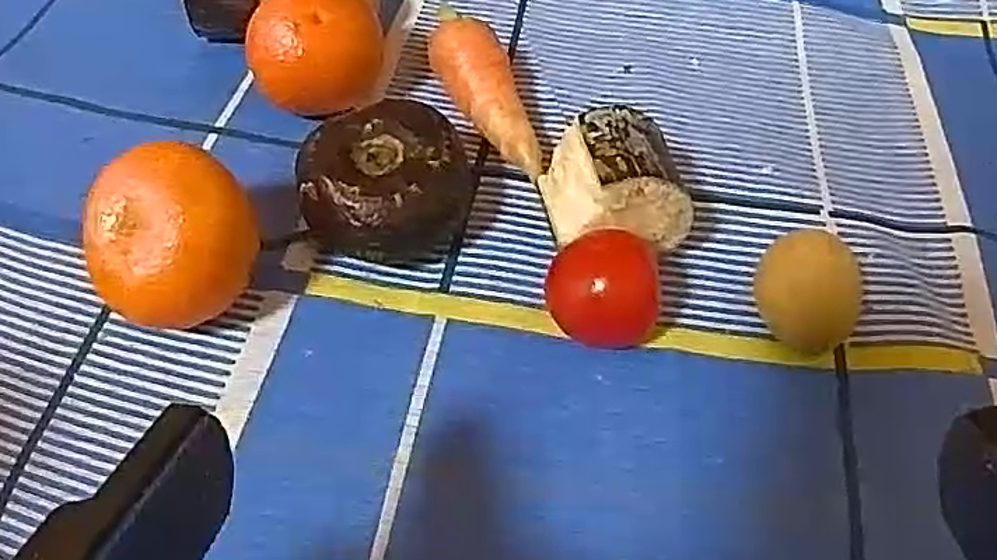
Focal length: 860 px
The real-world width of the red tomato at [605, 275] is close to 2.4 cm.
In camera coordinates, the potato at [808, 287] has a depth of 18.6 cm.
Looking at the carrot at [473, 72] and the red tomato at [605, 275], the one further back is the carrot.
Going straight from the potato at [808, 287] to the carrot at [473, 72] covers 11.1 cm.
